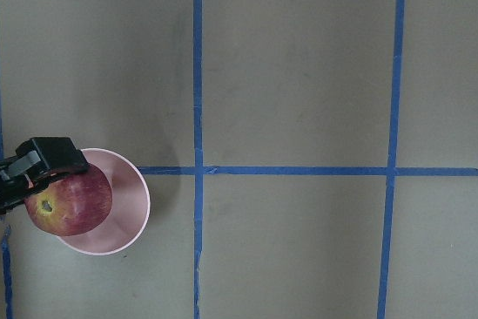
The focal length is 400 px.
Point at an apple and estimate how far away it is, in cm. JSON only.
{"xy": [74, 204], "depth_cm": 38.9}
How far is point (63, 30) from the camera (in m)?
0.474
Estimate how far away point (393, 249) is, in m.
0.514
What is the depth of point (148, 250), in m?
0.516
